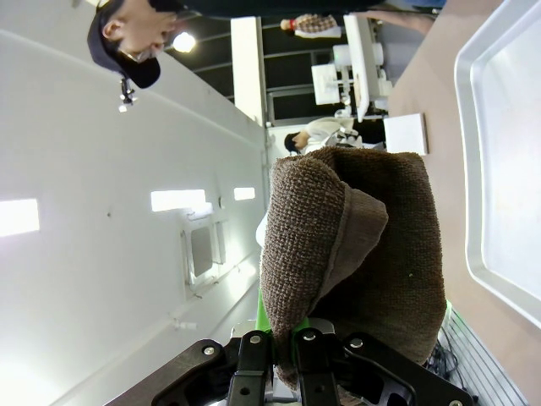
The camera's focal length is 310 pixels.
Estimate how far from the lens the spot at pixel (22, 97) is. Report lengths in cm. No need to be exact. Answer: approximately 129 centimeters
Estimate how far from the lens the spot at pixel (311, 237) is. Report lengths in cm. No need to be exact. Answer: approximately 10 centimeters
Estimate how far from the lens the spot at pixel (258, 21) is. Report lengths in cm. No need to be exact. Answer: approximately 562 centimeters
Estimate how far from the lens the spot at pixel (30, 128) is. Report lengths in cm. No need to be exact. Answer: approximately 138 centimeters
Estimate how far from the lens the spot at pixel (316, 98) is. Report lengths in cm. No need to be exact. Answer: approximately 501 centimeters
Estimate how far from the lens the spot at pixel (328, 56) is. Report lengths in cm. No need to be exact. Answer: approximately 550 centimeters
